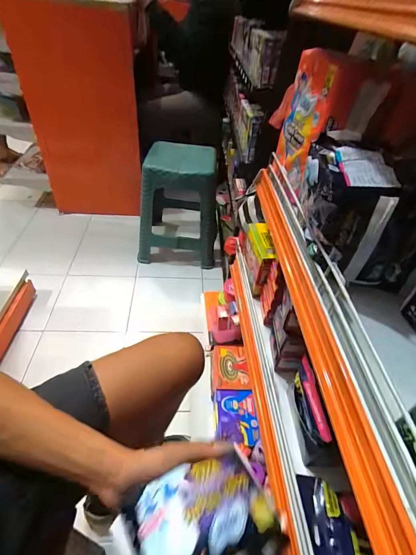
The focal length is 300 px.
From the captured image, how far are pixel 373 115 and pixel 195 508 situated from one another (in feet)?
1.495

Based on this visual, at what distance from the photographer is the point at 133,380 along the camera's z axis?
49.5 centimetres

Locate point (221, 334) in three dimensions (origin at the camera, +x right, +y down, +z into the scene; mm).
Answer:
(45, 193, 1009)

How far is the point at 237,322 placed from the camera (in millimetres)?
958

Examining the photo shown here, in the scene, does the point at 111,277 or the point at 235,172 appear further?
the point at 111,277

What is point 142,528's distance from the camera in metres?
0.270

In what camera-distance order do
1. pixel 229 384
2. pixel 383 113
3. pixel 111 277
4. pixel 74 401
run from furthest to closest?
1. pixel 111 277
2. pixel 229 384
3. pixel 74 401
4. pixel 383 113

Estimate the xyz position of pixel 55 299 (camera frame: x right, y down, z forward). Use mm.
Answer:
(-648, 94, 1265)

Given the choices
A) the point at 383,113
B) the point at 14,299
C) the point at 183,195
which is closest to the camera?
the point at 383,113

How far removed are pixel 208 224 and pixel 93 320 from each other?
0.923m

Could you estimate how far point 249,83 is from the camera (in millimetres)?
784

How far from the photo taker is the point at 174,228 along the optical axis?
1.717 metres

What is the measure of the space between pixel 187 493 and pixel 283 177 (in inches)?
16.41

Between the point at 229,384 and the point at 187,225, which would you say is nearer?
the point at 229,384

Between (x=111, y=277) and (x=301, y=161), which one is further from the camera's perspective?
(x=111, y=277)

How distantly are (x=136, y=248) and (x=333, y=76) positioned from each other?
4.035ft

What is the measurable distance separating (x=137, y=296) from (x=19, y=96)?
40.16 inches

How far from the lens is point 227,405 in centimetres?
78.3

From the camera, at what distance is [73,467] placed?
1.070 ft

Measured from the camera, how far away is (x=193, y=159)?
1235 millimetres

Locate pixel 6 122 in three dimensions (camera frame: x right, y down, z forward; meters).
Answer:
(-0.971, -0.744, 1.436)

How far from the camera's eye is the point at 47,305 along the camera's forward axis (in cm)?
122.8

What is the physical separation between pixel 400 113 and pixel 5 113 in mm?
1667
